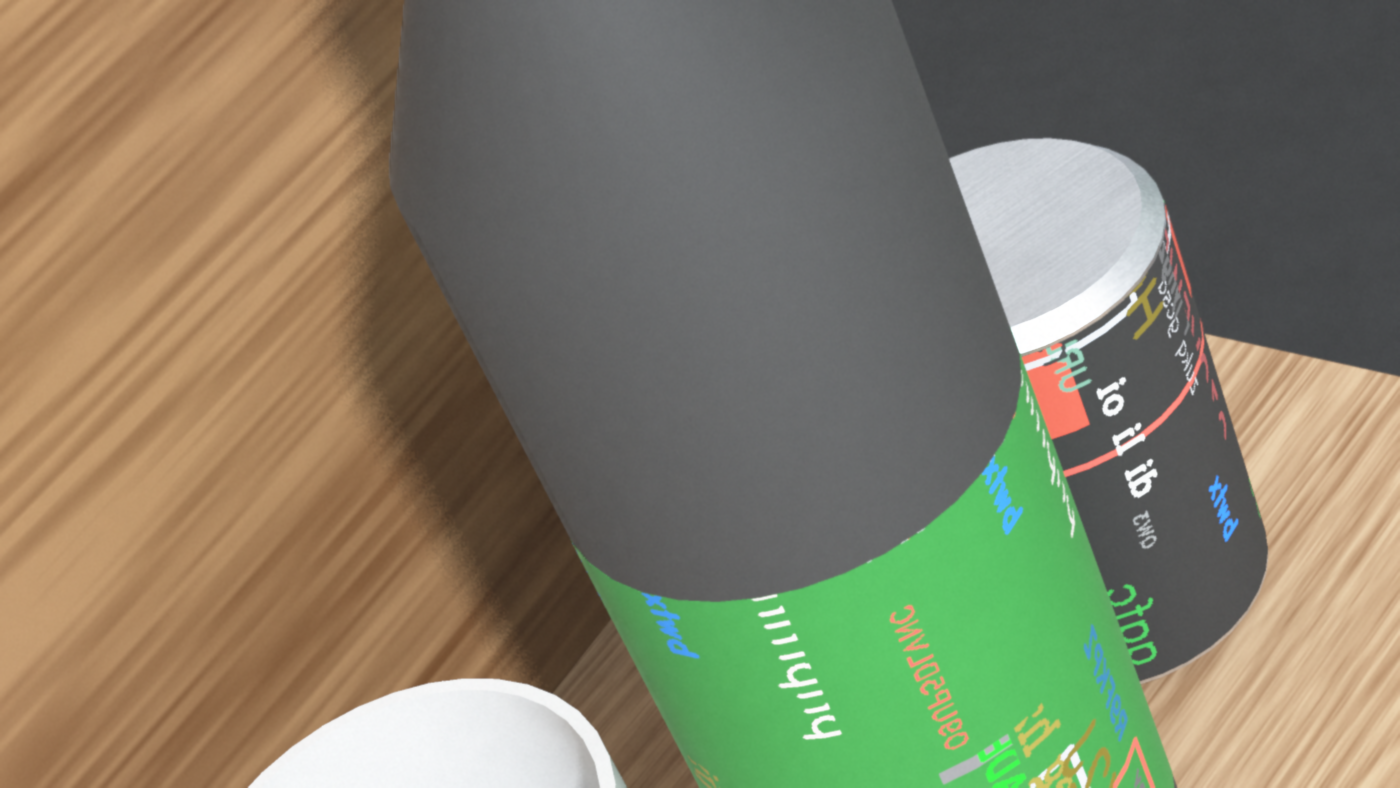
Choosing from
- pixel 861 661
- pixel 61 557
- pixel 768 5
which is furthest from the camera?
pixel 61 557

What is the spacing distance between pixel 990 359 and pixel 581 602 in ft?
0.838

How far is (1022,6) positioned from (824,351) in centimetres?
217.8

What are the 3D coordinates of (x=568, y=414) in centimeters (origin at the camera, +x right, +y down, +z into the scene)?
(-2.1, 0.3, 46.1)

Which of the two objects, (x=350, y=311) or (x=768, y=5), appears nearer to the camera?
(x=768, y=5)

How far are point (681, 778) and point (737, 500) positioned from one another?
0.225 meters

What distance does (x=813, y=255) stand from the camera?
44.0 centimetres

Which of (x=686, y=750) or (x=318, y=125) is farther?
(x=318, y=125)

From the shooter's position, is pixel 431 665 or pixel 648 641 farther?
pixel 431 665

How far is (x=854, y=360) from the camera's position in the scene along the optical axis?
0.453m

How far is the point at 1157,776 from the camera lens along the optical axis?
554mm

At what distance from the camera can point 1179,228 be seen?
2.263 m

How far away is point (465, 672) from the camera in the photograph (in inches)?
27.04

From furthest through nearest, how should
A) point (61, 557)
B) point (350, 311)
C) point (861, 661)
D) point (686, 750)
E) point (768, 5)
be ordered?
point (350, 311) > point (61, 557) > point (686, 750) > point (861, 661) > point (768, 5)

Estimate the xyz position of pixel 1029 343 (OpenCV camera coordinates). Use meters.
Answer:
(0.068, -0.010, 0.580)

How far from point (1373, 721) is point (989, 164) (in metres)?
0.148

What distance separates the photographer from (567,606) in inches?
28.06

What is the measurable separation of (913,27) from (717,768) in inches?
84.49

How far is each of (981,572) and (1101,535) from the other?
0.427ft

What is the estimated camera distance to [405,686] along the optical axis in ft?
2.202

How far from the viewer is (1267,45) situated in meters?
2.407

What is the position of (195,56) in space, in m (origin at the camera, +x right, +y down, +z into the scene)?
(-0.106, -0.071, 0.592)

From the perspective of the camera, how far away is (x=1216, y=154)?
2319mm
